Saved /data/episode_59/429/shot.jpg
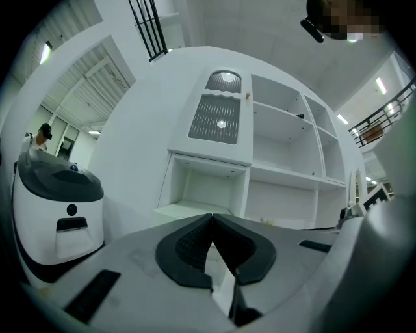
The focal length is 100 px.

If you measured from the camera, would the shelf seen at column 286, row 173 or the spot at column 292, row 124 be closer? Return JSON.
{"estimate": "shelf seen at column 286, row 173"}
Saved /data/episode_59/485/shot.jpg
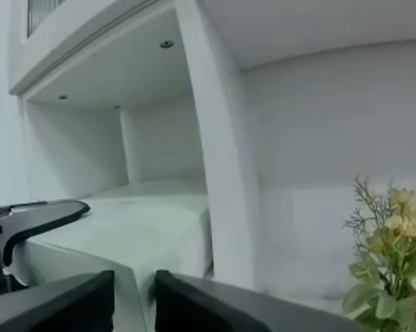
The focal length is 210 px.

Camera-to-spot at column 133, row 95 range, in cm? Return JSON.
{"estimate_cm": 33.3}
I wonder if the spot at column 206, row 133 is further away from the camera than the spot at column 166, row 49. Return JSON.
{"estimate": false}
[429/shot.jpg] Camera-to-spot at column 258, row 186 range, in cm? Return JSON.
{"estimate_cm": 53.4}
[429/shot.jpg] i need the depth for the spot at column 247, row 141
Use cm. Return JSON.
{"estimate_cm": 32.3}
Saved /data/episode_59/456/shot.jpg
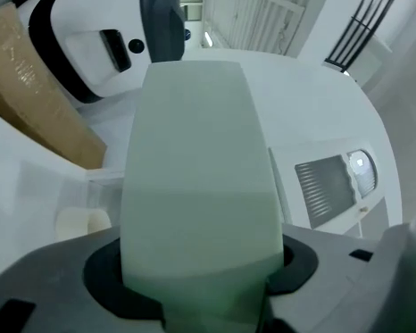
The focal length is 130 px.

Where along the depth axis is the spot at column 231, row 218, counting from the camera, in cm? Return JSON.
{"estimate_cm": 6.7}
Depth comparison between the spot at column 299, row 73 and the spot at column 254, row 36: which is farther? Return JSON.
{"estimate": "spot at column 254, row 36"}
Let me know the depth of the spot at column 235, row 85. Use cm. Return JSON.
{"estimate_cm": 9.2}
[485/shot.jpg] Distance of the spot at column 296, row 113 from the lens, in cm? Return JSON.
{"estimate_cm": 35.2}
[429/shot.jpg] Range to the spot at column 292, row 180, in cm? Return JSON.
{"estimate_cm": 38.9}
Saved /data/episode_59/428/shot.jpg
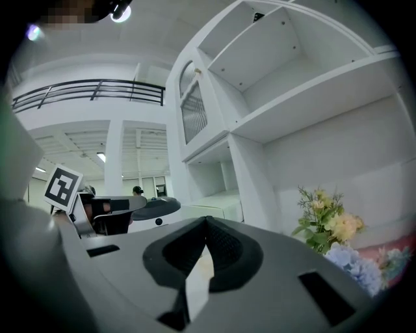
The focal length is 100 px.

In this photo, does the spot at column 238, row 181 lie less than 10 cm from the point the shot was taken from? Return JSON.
{"estimate": false}
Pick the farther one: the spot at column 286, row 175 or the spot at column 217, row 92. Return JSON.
{"estimate": "spot at column 286, row 175"}
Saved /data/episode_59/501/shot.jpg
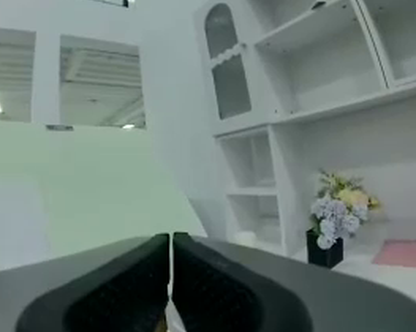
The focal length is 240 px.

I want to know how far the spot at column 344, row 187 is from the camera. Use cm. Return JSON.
{"estimate_cm": 77.8}
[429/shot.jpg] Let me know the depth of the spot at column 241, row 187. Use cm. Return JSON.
{"estimate_cm": 32.8}
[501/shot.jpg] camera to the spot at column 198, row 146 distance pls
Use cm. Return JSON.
{"estimate_cm": 150.6}
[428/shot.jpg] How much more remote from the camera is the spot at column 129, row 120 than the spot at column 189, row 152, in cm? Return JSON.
{"estimate_cm": 85.5}
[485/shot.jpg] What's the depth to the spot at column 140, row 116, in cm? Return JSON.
{"estimate_cm": 41.3}
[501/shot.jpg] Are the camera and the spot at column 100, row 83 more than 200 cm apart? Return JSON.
{"estimate": true}
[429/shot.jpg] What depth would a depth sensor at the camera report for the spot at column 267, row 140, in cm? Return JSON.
{"estimate_cm": 60.2}
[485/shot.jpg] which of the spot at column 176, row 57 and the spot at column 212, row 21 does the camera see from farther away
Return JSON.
{"estimate": "spot at column 176, row 57"}
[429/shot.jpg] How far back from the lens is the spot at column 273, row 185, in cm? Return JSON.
{"estimate_cm": 53.1}
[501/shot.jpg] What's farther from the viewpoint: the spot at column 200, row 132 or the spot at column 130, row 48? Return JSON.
{"estimate": "spot at column 130, row 48"}
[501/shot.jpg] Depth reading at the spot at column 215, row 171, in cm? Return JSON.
{"estimate_cm": 141.3}
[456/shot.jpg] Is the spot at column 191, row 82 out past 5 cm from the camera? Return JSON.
{"estimate": true}
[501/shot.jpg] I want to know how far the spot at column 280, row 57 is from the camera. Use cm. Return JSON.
{"estimate_cm": 96.4}
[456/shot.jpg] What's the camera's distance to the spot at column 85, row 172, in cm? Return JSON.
{"estimate_cm": 27.8}
